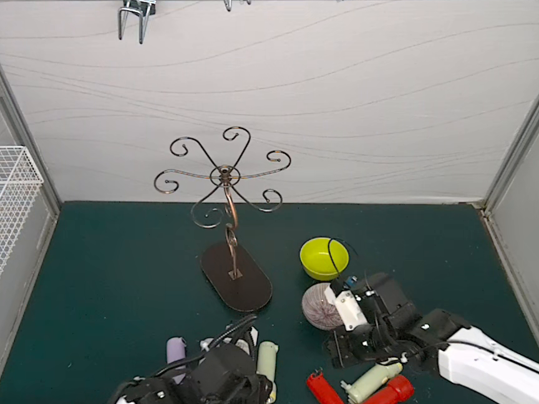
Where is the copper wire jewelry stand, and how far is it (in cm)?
(224, 174), 84.2 cm
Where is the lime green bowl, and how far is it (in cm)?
(319, 255), 109.7 cm
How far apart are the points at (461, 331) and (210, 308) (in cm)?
59.1
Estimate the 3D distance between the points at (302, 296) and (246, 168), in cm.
31.1
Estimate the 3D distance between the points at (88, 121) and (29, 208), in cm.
35.7
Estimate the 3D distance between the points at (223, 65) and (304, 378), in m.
0.669
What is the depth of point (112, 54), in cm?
94.2
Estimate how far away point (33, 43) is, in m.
0.926
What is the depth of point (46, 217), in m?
1.242
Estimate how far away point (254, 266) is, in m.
1.083
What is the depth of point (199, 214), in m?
0.776
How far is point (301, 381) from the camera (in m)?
0.902
